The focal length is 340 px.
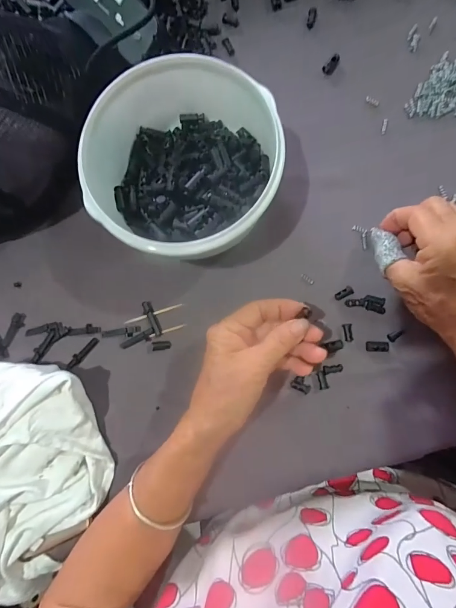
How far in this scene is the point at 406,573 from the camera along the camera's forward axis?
208 millimetres

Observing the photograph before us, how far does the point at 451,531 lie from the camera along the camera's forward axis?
0.24m

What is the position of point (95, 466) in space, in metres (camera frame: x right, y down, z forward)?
(-0.121, 0.148, 0.313)

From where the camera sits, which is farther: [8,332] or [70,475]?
[8,332]

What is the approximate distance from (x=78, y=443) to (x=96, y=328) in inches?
4.15

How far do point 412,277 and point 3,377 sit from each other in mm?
354

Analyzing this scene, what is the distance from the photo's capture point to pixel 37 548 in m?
0.31

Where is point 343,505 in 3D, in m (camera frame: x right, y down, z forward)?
(0.101, 0.175, 0.300)

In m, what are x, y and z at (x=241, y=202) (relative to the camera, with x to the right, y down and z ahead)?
(0.011, -0.083, 0.282)

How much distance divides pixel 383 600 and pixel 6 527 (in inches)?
12.00

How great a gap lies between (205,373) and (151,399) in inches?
3.58

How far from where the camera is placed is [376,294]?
1.051 feet

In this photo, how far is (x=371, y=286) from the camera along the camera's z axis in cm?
32.3

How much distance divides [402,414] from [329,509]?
10.6 centimetres

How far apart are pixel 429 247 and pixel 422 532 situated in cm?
20.3

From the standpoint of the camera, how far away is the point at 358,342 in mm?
317

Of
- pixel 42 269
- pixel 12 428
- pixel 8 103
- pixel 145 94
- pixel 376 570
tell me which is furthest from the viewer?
pixel 42 269

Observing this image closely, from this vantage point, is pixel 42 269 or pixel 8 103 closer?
pixel 8 103

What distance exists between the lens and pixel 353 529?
272 mm

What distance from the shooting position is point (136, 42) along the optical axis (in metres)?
0.33

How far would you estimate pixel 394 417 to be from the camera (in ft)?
1.02

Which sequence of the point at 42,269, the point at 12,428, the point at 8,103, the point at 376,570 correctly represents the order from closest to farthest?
the point at 376,570
the point at 8,103
the point at 12,428
the point at 42,269
